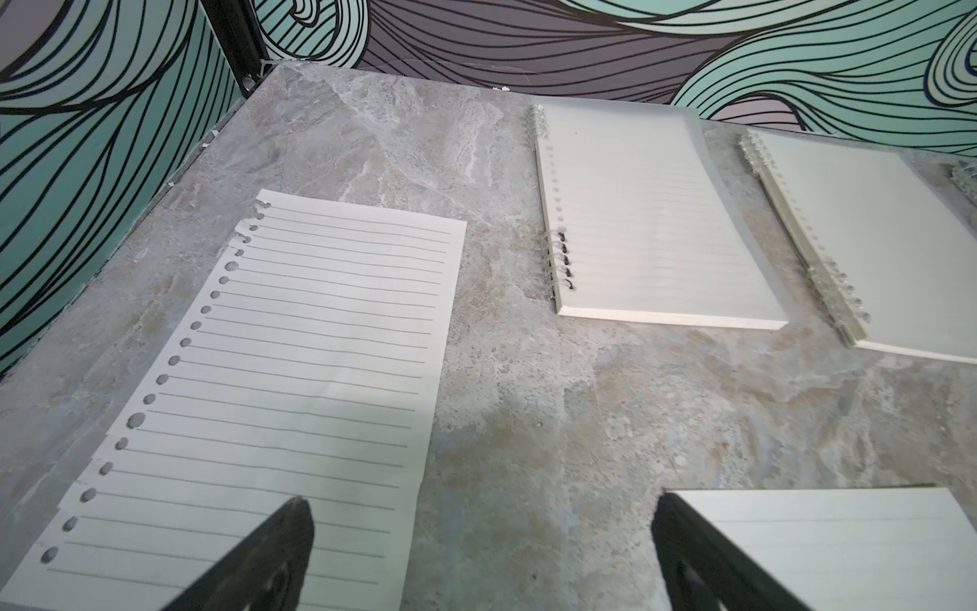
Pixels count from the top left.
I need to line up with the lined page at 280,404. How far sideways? left by 100 millimetres
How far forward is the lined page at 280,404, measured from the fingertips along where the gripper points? 70 millimetres
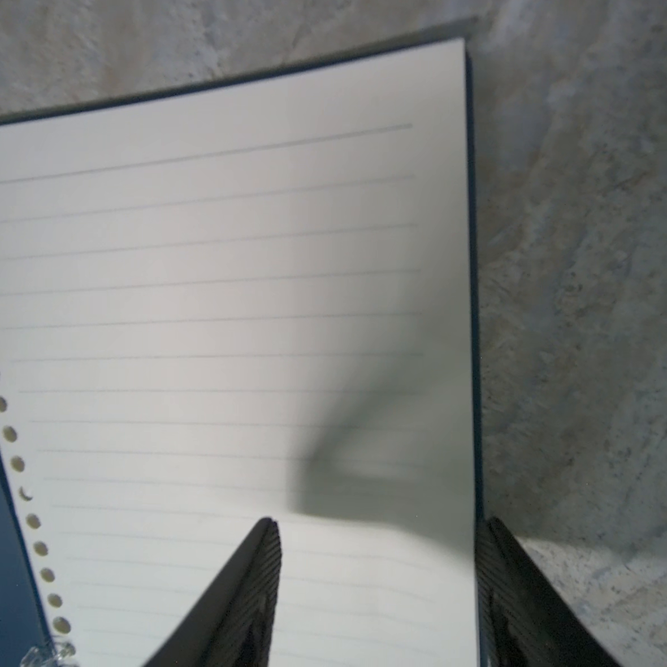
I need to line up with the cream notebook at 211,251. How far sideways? left by 41 millimetres
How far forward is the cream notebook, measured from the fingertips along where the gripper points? 31 millimetres
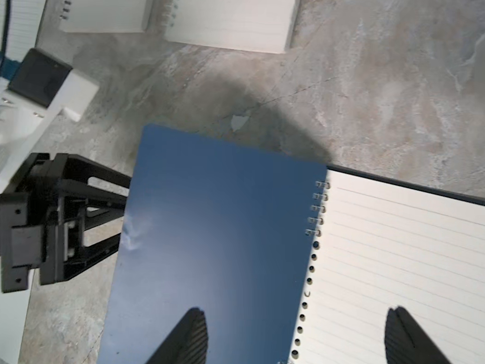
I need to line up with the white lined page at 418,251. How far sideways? right by 100 millimetres
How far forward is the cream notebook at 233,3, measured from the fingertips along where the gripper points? 281 millimetres
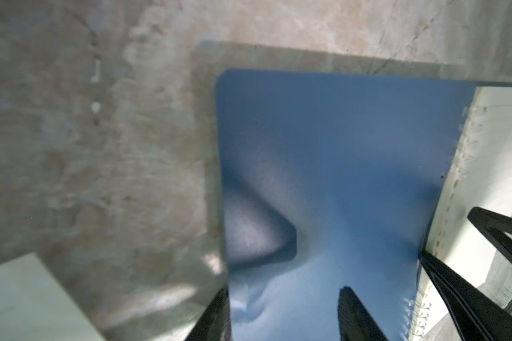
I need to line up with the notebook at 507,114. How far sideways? right by 168 millimetres
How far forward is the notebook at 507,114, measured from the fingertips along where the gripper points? 107 millimetres
